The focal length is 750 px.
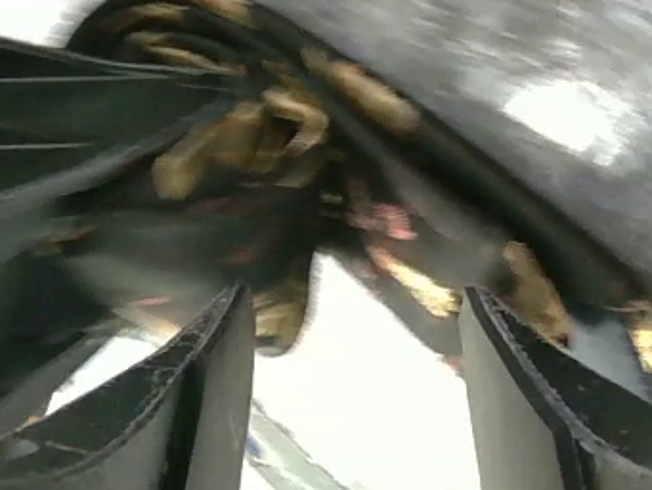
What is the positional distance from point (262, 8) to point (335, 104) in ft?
0.096

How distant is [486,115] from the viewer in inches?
5.44

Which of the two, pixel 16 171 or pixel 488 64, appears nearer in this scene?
pixel 488 64

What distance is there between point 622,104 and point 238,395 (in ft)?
0.258

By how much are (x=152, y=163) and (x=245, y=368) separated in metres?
0.048

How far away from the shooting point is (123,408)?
0.090 m

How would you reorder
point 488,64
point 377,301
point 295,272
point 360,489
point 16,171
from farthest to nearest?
1. point 360,489
2. point 377,301
3. point 295,272
4. point 16,171
5. point 488,64

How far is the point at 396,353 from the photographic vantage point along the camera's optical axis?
0.234 meters

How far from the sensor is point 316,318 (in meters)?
0.265

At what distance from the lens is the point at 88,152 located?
15.7cm

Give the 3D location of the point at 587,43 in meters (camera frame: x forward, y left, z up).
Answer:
(0.111, -0.040, 0.031)

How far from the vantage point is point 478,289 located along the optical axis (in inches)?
5.60

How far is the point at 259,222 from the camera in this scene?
0.162m

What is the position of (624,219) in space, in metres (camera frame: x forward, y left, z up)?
(0.128, -0.052, 0.005)

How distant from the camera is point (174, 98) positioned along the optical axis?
166mm

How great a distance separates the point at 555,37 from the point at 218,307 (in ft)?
0.239

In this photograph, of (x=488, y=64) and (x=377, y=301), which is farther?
(x=377, y=301)

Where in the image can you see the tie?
(278, 134)
